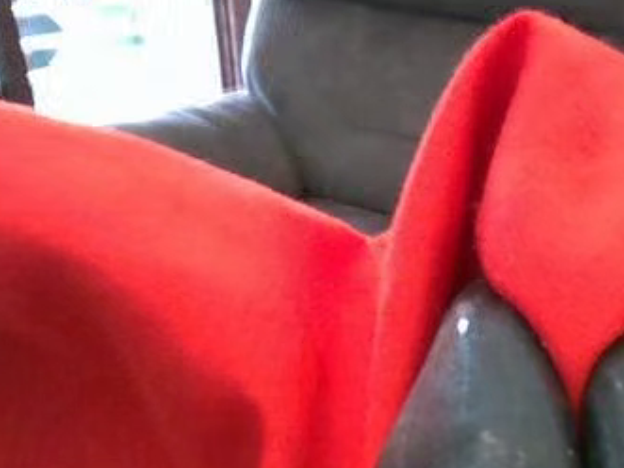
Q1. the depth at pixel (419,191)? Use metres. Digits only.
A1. 0.085

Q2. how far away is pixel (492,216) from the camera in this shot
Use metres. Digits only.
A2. 0.076

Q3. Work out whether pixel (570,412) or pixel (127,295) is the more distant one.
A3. pixel (127,295)

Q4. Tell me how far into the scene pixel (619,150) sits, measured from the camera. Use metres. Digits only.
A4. 0.078

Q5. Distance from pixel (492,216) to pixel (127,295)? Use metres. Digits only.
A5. 0.042

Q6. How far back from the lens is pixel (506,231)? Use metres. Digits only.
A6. 0.073

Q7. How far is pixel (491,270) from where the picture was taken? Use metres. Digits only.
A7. 0.072

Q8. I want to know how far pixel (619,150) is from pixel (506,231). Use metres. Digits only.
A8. 0.016

